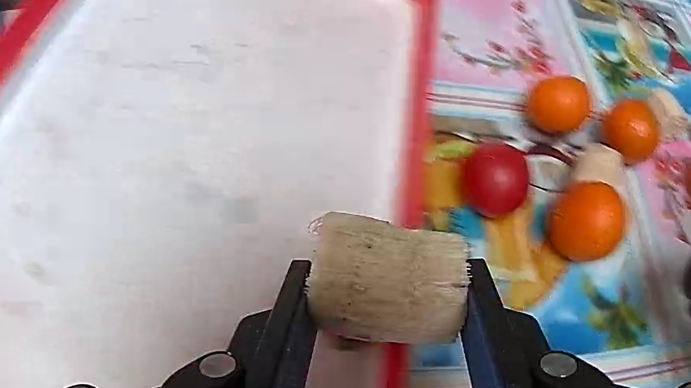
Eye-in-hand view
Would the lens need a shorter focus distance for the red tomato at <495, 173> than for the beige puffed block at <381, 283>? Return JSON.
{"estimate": "no"}
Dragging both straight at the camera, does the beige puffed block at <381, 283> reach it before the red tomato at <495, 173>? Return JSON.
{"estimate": "yes"}
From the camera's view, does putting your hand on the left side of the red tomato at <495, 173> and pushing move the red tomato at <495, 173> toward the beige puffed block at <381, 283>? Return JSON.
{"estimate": "no"}
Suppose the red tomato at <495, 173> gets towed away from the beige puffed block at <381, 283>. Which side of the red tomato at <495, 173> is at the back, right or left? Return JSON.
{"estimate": "left"}
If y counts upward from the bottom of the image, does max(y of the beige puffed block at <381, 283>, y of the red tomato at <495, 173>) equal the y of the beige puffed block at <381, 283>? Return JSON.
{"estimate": "no"}
